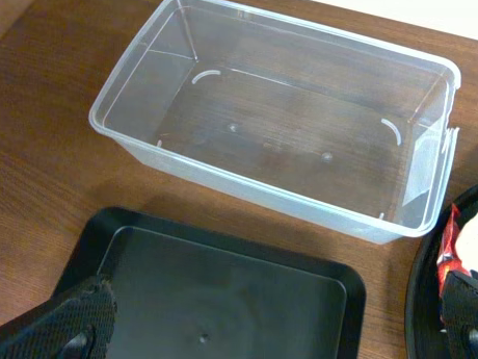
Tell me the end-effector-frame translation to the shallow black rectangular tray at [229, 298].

left by 5.0 centimetres, down by 18.4 centimetres, forward by 17.1 centimetres

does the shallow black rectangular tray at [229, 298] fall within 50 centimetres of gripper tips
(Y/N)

Y

